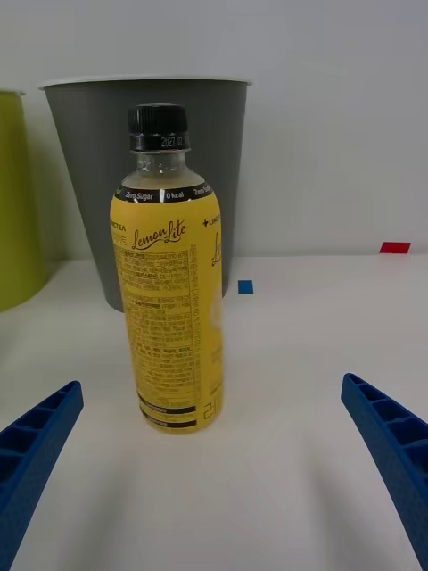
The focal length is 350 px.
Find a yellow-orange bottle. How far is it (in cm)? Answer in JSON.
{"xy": [167, 236], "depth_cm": 17.8}
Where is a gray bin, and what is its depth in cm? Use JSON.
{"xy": [91, 126], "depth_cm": 29.1}
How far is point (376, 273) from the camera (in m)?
0.483
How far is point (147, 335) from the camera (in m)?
0.209
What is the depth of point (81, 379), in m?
0.300
